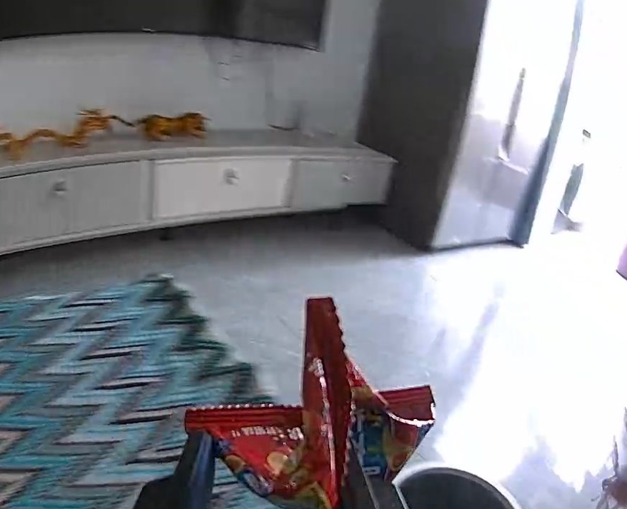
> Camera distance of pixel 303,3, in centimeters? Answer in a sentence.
The range from the camera to pixel 303,3 is 169.2 centimeters.
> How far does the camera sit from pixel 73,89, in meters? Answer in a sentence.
Pixel 73,89 has a depth from the camera of 1.339 meters.
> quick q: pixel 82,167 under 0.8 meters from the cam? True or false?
false
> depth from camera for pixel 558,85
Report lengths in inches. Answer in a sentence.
Seen from the camera, pixel 558,85 lies at a depth of 85.7 inches.
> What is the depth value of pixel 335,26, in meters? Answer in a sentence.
The distance between the lens and pixel 335,26 is 1.913 meters.
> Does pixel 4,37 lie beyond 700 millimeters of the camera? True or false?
true
